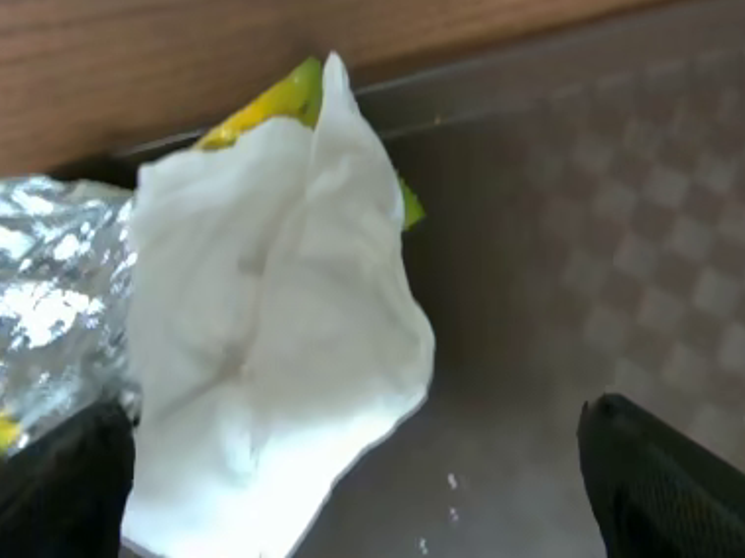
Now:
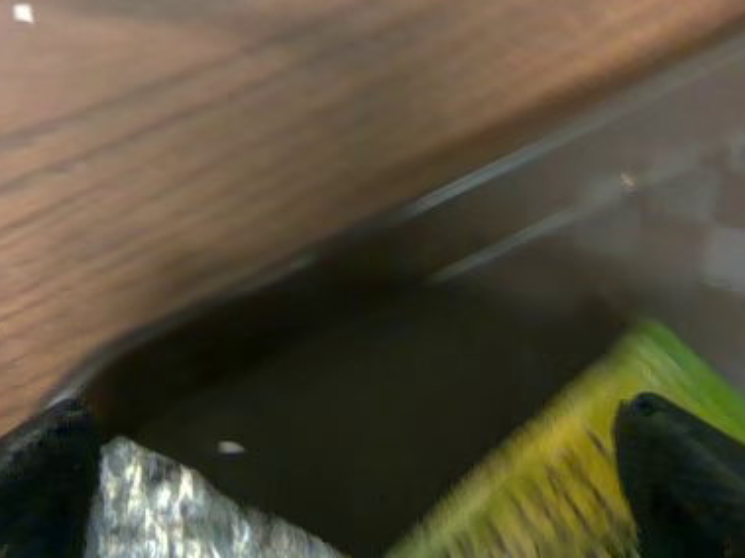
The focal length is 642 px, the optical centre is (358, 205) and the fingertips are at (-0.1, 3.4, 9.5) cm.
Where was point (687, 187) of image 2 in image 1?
[470, 131]
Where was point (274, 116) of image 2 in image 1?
[216, 26]
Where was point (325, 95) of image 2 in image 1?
[257, 18]
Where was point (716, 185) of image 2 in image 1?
[485, 135]
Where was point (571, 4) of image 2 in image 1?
out of view
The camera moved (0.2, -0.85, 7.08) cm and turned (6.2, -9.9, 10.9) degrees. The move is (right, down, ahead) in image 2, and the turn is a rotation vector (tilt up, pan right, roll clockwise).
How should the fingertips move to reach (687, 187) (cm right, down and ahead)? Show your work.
Same point in image 1: (470, 131)
Lens distortion: small
With the camera's turn undone = (470, 131) rotated by (-6.2, 9.9, -10.9) degrees = (577, 167)
Parallax in x = 577 - 687 = -110 px
Pixels from centre = 577 - 358 = 219 px
Depth = (focal length · move right - pixels from centre · move ahead) / parallax = (642 · 0.2 - 219 · 7.08) / (-110) = (128.4 - 1550.52) / (-110) = -1422.12 / (-110) = 12.9 cm
Right of the camera = (x - centre x) · depth / focal length = (687 - 358) · 12.9 / 642 = 6.6 cm
Down from the camera = (y - centre y) · depth / focal length = (187 - 205) · 12.9 / 642 = -0.4 cm
Offset = (right, down, depth) - fingertips = (6.6, -0.4, 12.9) - (-0.1, 3.4, 9.5) = (6.7, -3.8, 3.4) cm
Would the fingertips close on that exact spot? no
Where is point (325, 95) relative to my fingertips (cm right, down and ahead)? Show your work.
Same point in image 1: (257, 18)
Lens distortion: small, but the shift is too small to rely on once the turn is undone
Depth ≈ 16.0 cm
Right of the camera = (x - centre x) · depth / focal length = (325 - 358) · 16.0 / 642 = -0.8 cm
Down from the camera = (y - centre y) · depth / focal length = (95 - 205) · 16.0 / 642 = -2.7 cm
Offset = (right, down, depth) - fingertips = (-0.8, -2.7, 16.0) - (-0.1, 3.4, 9.5) = (-0.7, -6.1, 6.5) cm
Would the fingertips close on that exact spot? no
